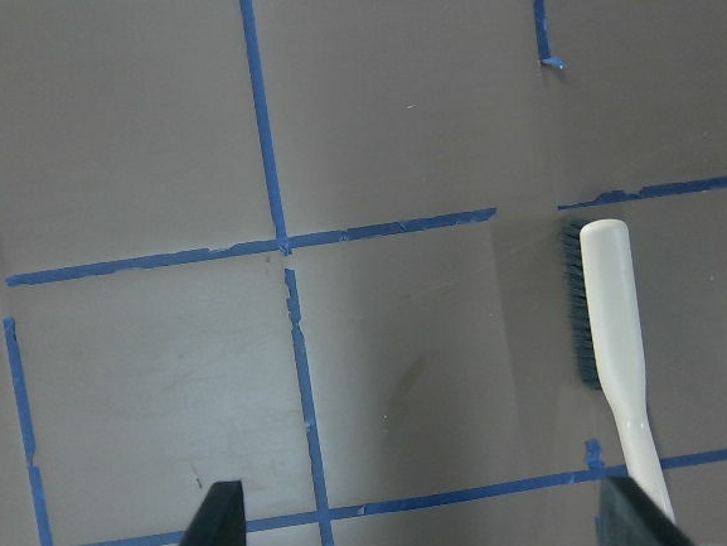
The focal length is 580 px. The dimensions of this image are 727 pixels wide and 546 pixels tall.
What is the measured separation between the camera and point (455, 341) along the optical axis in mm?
503

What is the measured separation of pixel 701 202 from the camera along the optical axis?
50.3cm

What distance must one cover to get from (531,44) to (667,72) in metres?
0.120

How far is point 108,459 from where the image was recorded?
50.2 cm

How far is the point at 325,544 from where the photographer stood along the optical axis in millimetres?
506

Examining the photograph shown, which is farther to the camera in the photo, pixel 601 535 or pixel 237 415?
pixel 237 415

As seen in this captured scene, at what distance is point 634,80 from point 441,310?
25.7 cm

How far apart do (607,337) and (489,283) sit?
105 mm

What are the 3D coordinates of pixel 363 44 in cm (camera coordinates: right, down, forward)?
(0.0, -19.2, 49.6)

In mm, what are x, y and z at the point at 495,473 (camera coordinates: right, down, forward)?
(116, 175, 506)

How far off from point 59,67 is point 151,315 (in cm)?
22.0

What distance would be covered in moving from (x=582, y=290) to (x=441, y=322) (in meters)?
0.124

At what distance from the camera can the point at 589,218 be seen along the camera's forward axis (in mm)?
502

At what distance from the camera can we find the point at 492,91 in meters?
0.498

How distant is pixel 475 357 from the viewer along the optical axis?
50.3 centimetres

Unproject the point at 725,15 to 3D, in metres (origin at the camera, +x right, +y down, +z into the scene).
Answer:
(0.310, -0.221, 0.499)

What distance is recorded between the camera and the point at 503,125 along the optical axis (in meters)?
0.499

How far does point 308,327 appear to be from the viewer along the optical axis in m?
0.501

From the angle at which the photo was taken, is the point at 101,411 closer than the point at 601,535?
No

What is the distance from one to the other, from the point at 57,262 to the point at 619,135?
49.0 cm

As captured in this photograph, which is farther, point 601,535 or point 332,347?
point 332,347
